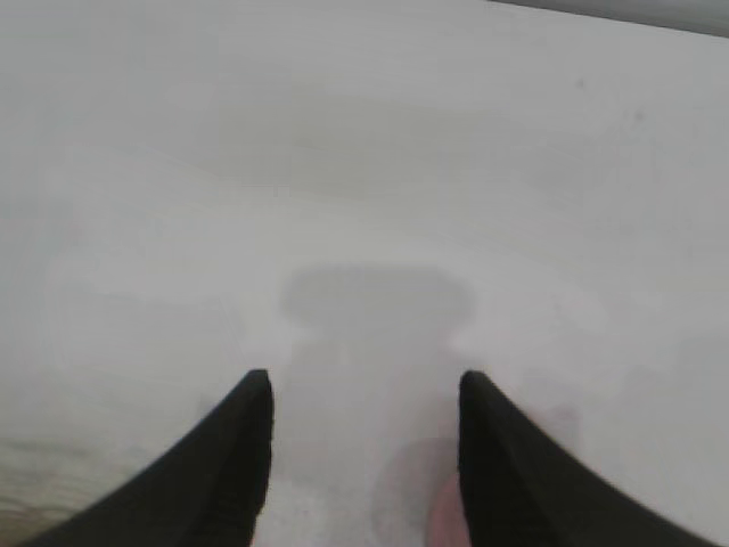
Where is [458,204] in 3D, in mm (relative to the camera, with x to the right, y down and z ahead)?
(42, -26, 271)

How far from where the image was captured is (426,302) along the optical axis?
0.842ft

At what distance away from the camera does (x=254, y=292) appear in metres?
0.26

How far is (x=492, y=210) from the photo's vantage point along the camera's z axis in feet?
0.88

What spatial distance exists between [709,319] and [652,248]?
3.7 cm

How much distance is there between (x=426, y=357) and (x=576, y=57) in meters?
0.18

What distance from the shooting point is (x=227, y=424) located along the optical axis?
95mm

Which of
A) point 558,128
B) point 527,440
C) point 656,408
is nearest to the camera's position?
point 527,440

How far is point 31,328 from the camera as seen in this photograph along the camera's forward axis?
26.8cm

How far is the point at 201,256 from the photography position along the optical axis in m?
0.27

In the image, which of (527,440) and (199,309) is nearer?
(527,440)

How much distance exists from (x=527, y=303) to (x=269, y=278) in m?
0.12

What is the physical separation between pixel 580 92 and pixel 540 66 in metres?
0.03

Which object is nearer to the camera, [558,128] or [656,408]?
[656,408]

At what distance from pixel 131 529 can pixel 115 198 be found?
0.24 meters

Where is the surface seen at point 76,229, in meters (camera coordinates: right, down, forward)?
(-0.136, -0.015, 0.275)

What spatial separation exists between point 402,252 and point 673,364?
0.401 ft

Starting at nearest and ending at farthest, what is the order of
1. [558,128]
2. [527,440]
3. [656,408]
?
[527,440], [656,408], [558,128]

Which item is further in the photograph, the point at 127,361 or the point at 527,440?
the point at 127,361

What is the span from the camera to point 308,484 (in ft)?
0.82

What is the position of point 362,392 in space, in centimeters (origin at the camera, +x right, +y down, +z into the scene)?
(-0.2, 5.7, 25.2)

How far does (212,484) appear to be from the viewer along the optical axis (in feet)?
0.27

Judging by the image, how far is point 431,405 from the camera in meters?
0.25
